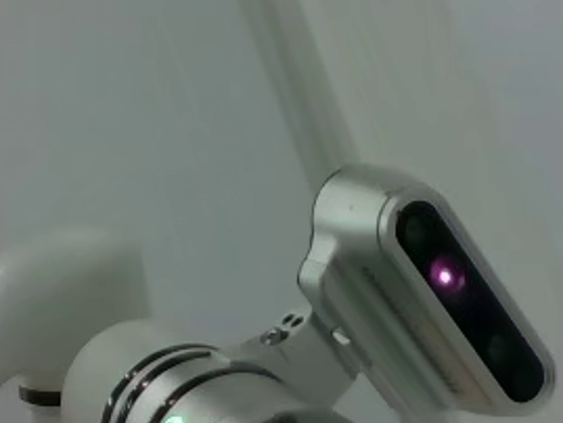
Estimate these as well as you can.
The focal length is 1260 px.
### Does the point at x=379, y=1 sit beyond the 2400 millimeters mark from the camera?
No

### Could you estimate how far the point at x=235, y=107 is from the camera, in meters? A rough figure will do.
Somewhere near 1.21 meters.

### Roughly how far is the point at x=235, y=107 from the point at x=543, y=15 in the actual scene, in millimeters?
Around 491 millimeters.

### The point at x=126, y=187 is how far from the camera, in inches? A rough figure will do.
The point at x=126, y=187 sits about 48 inches away.

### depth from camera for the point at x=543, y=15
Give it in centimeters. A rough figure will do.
I'd say 76 centimeters.

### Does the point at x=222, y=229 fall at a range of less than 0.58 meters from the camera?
No

